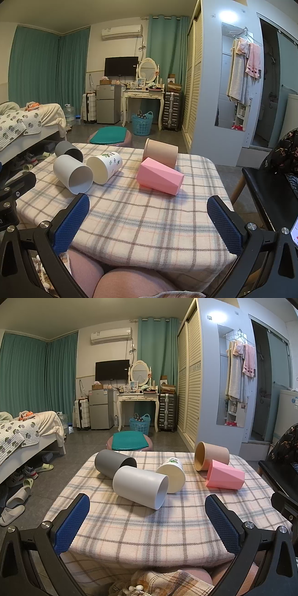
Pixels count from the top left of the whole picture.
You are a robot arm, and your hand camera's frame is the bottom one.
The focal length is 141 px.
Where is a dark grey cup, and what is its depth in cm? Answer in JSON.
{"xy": [112, 463], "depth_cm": 33.2}
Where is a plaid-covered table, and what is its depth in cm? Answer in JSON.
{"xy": [151, 527], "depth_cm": 23.2}
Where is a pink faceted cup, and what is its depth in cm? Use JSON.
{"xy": [224, 478], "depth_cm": 30.1}
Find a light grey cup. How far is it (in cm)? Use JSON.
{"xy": [139, 486], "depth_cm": 25.6}
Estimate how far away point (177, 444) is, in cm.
204.5
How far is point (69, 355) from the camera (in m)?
2.351
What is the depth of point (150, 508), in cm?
27.7
